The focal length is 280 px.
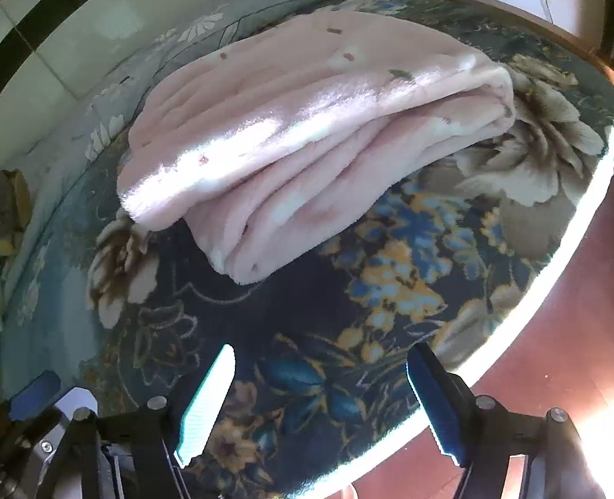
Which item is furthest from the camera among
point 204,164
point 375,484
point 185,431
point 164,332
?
point 375,484

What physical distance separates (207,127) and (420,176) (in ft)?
0.497

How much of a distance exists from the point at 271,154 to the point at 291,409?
15.1 cm

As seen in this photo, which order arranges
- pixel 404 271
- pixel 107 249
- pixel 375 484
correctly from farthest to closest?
pixel 375 484 → pixel 107 249 → pixel 404 271

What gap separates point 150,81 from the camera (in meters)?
0.424

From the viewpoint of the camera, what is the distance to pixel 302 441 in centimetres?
14.6

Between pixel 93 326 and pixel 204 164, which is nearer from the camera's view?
pixel 204 164

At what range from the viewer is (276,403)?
0.523 ft

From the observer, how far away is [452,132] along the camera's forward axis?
0.168 metres

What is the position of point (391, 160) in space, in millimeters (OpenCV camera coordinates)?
(55, -60, 173)

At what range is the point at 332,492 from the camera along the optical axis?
146 millimetres

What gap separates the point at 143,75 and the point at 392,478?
40.61 inches

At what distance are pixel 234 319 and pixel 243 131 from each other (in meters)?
0.125

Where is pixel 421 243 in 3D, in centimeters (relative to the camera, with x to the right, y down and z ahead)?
(7.6, -0.5, 17.5)

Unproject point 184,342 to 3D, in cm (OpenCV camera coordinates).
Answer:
(-9.5, 7.0, 19.4)

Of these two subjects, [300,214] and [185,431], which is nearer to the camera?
[185,431]

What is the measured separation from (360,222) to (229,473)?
20.4cm

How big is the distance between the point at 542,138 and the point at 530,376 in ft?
1.894

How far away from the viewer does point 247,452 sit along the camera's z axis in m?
0.151

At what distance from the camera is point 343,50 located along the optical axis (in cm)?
16.9

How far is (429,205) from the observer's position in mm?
184

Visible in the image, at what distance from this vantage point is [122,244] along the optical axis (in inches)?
10.65
